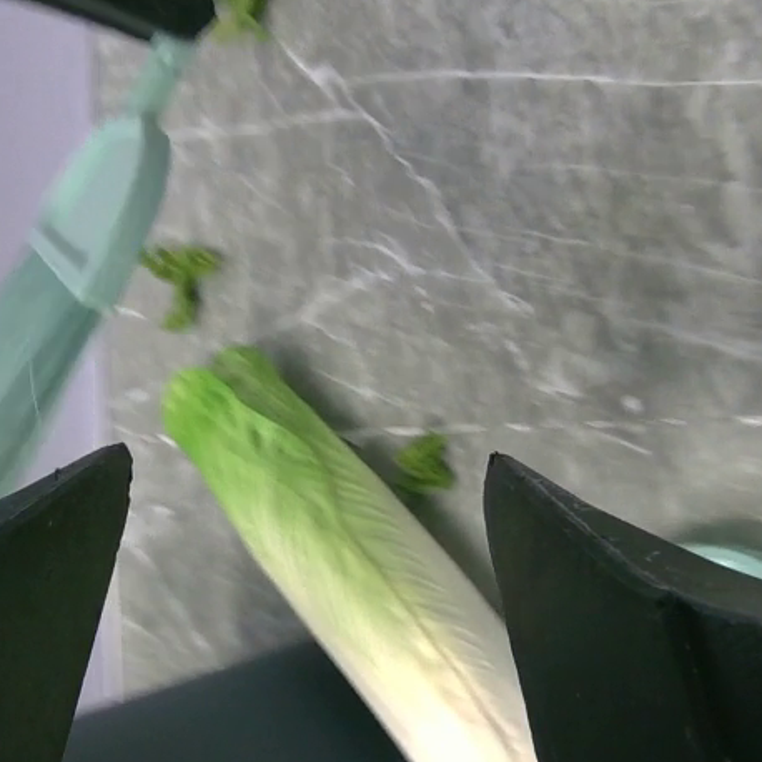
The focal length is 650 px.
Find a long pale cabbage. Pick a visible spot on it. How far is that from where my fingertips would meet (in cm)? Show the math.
Where the fingertips would meet: at (306, 469), depth ≈ 14.9 cm
Long pale cabbage: at (385, 599), depth ≈ 30.7 cm
Ahead = object depth - fingertip depth = 30.7 - 14.9 = 15.8 cm
Right of the fingertips ≈ 3.1 cm
Down from the fingertips ≈ 8.0 cm
Straight-line distance = √(ahead² + right² + down²) = √(15.8² + 3.1² + 8.0²) = 18.0 cm
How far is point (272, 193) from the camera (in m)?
0.45
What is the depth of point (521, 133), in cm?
32.9
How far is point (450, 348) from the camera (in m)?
0.36
